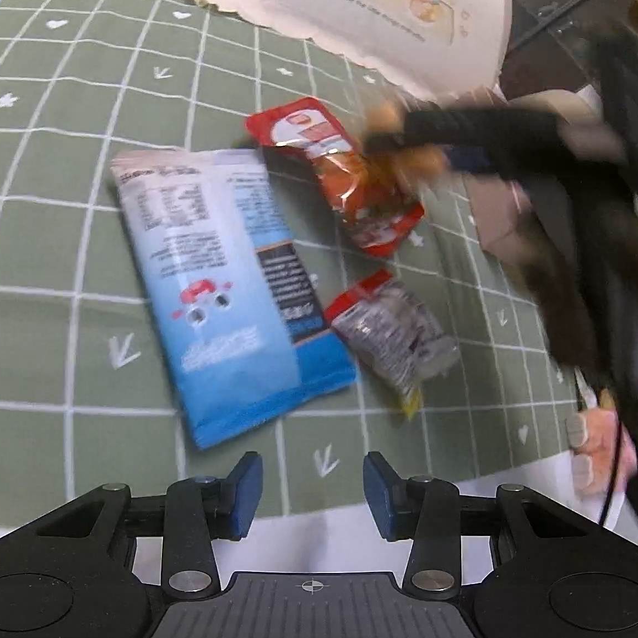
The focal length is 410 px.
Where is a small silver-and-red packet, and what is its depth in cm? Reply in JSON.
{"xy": [393, 329], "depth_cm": 23.3}
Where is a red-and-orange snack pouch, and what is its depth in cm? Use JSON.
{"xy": [338, 169], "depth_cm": 23.5}
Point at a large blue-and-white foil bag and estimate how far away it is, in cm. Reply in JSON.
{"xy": [227, 307], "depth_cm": 17.7}
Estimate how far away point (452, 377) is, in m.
0.267
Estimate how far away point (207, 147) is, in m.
0.216
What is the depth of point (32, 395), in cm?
13.8
